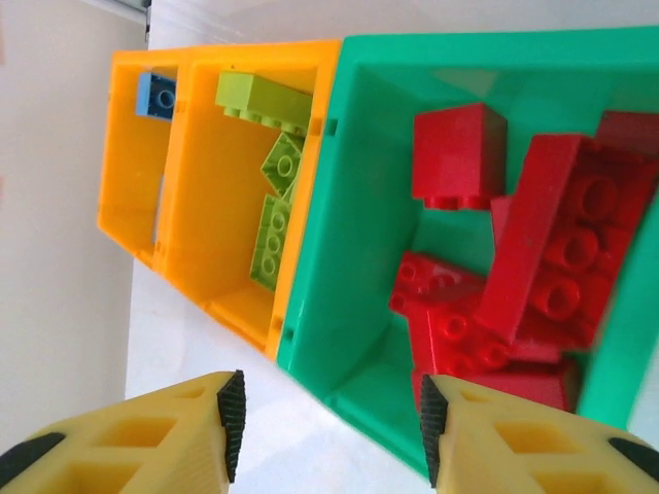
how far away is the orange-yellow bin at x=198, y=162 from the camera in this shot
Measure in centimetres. 24.7 centimetres
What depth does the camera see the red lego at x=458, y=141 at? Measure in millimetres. 170 millimetres
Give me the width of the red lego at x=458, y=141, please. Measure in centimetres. 3.9 centimetres
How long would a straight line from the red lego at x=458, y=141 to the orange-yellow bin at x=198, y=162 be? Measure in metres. 0.155 metres
